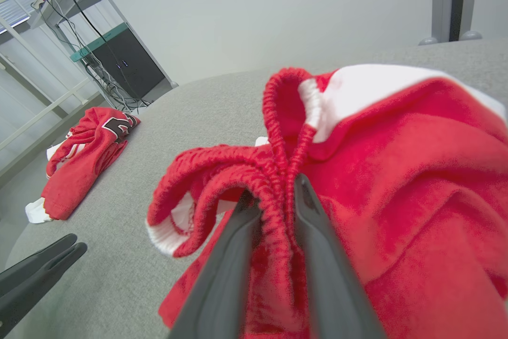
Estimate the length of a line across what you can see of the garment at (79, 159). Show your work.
Real size ≈ 18.2 cm
Opposite edges: (43, 204), (120, 111)
Apparent size = √((120 − 43)² + (204 − 111)²) = 121 px
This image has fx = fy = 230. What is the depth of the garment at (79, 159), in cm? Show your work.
Distance = focal length × real size / apparent size = 230 × 18.2 / 121 = 34.6 cm
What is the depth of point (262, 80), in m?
0.359
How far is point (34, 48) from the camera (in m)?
1.789
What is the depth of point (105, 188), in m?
0.304
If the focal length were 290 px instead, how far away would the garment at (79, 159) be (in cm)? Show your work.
Distance = focal length × real size / apparent size = 290 × 18.2 / 121 = 43.6 cm
